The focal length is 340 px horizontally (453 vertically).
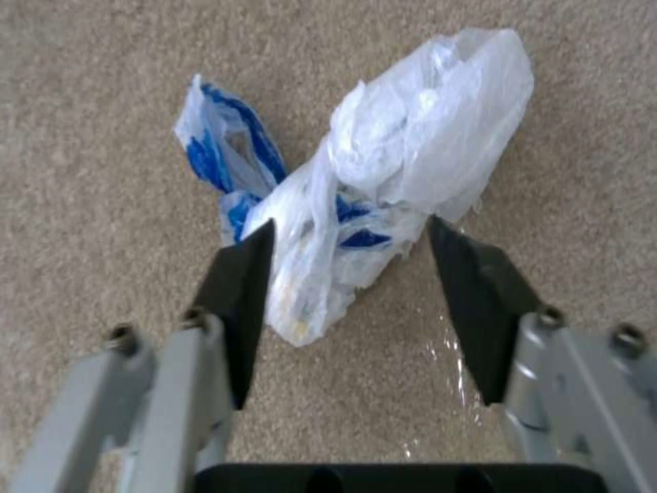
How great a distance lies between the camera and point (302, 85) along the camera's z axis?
0.627 ft

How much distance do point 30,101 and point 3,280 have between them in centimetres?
8.5

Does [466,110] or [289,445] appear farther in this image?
[289,445]

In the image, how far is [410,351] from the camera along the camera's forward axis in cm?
18.3

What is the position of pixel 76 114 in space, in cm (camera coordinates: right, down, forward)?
(-15.7, -6.3, 20.6)

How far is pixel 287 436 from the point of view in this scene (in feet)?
0.612

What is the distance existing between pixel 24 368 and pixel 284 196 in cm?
18.7

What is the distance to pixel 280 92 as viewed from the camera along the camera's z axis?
193 mm

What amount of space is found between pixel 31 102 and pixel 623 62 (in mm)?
343

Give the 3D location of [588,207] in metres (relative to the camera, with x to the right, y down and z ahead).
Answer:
(0.135, -0.016, 0.174)

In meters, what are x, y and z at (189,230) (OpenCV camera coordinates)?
(-0.083, -0.008, 0.197)

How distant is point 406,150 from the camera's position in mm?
130

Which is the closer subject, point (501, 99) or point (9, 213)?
point (501, 99)

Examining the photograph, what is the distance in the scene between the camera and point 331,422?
0.186m

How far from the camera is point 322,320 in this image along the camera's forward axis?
0.479ft

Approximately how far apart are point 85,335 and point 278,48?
17.2 cm

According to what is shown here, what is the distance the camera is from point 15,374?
0.201 m

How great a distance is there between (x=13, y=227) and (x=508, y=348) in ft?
0.894

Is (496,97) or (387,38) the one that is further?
(387,38)

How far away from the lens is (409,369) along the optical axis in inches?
7.21

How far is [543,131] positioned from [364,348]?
5.12 inches
